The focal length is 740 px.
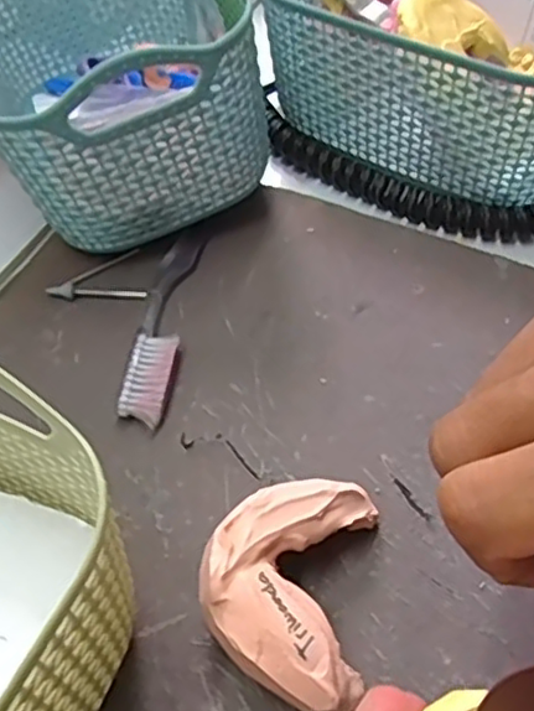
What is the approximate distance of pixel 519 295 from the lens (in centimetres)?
31.4

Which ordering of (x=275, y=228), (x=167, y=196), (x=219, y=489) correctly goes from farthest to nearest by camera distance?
(x=275, y=228) > (x=167, y=196) > (x=219, y=489)

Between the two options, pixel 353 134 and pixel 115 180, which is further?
pixel 353 134

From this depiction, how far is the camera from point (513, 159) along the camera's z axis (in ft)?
1.01

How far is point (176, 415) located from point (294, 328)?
6.1 centimetres

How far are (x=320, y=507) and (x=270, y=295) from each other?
0.372 feet

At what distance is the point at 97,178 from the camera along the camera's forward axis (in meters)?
0.29

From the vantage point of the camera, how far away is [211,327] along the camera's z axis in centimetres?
31.3

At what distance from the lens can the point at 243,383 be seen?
0.30 meters

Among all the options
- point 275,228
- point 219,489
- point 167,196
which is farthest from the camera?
point 275,228

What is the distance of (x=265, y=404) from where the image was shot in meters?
0.29

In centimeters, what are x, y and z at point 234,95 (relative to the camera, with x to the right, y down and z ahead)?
(-1.3, -10.2, 28.7)

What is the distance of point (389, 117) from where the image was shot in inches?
12.91

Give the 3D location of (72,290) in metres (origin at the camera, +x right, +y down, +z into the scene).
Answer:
(-0.083, -0.028, 0.322)

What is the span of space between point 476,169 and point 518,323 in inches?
2.90

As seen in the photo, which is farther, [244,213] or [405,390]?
[244,213]

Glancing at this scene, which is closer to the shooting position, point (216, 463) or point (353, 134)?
point (216, 463)

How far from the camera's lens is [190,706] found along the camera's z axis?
9.05 inches

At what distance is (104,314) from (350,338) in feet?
0.34

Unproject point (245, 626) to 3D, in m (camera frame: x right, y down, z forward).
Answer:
(-0.006, 0.077, 0.215)

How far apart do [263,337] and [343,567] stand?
10.2 cm

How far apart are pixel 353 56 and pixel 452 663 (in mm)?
241

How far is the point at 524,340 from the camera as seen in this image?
192mm
